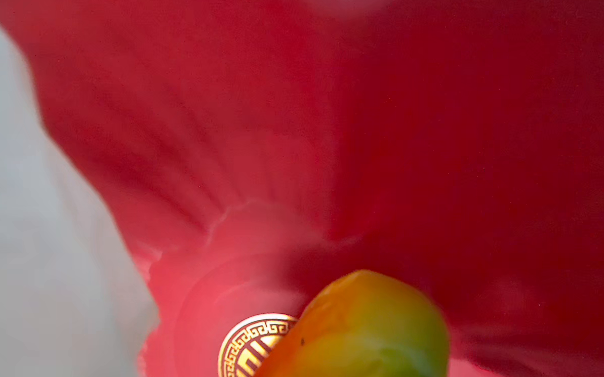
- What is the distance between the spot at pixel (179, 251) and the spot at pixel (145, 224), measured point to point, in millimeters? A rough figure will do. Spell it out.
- Fifteen millimetres.
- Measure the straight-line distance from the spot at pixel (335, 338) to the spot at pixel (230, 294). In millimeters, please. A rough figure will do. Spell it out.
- Fifty-two millimetres.
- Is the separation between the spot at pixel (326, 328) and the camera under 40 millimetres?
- No.
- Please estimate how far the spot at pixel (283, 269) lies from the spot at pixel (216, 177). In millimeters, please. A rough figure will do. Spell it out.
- Thirty-seven millimetres.
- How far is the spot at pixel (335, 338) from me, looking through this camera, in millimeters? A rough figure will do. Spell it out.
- Eighty-five millimetres.
